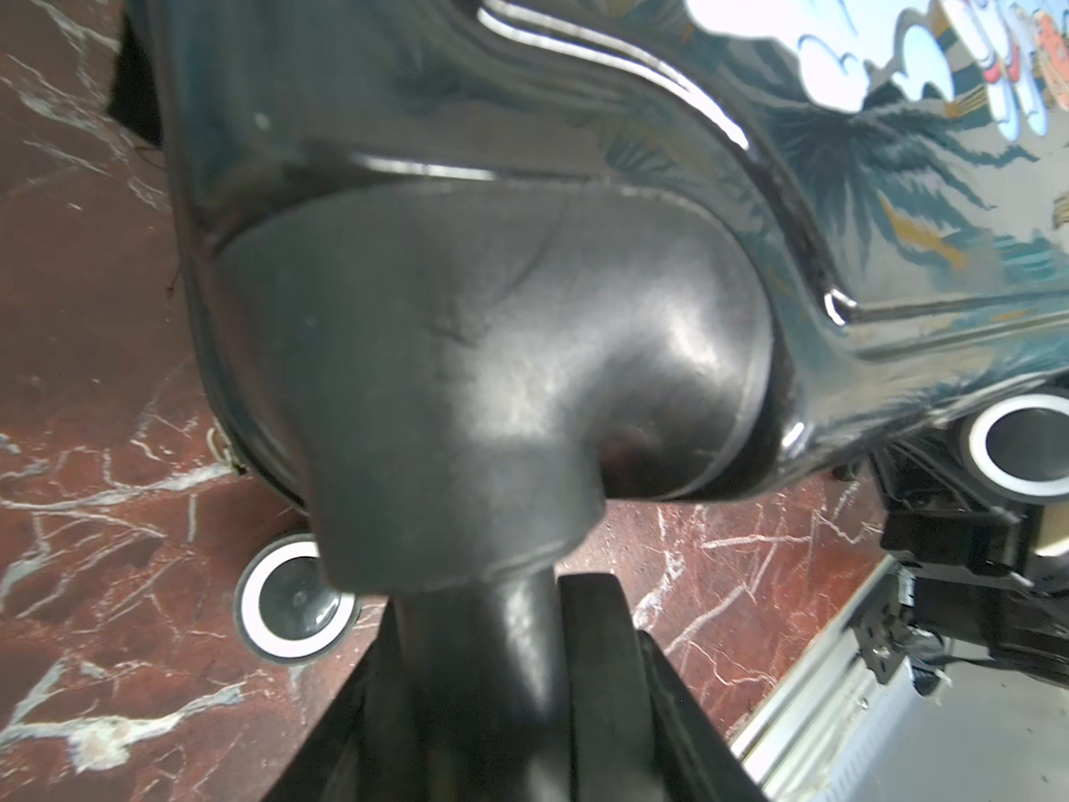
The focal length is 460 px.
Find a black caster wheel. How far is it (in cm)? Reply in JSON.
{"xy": [297, 617], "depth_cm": 22.1}
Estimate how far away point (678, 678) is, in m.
0.068
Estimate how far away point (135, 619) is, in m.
0.215
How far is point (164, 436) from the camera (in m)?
0.228
